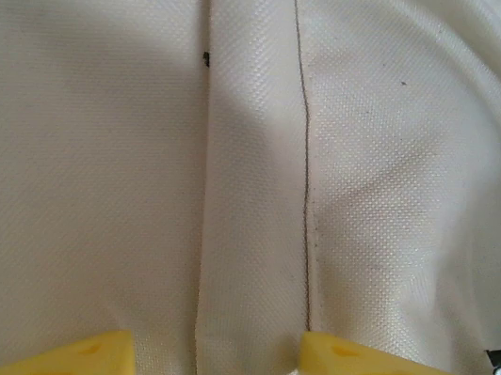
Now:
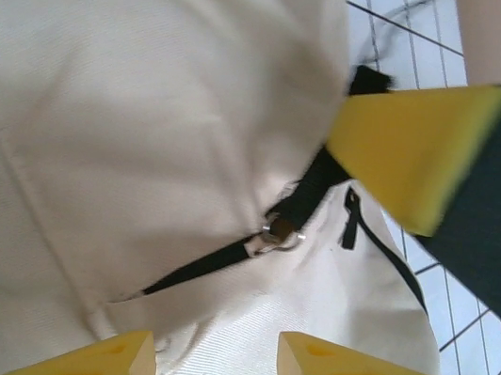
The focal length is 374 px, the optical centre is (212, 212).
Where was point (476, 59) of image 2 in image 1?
out of view
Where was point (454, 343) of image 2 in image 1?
out of view
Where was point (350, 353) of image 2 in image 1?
on the gripper
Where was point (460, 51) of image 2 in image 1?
out of view
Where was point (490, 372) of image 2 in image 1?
out of view
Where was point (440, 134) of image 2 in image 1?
out of view
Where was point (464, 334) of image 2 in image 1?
out of view
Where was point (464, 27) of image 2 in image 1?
out of view
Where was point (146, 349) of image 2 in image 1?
on the gripper
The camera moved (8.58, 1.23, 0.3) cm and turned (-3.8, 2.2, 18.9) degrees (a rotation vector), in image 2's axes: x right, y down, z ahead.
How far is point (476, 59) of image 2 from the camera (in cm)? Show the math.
Same point in image 1: out of view, so can't triangulate
Depth: about 62.8 cm
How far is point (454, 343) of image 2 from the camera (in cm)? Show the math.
Same point in image 1: out of view, so can't triangulate
Depth: about 46.9 cm
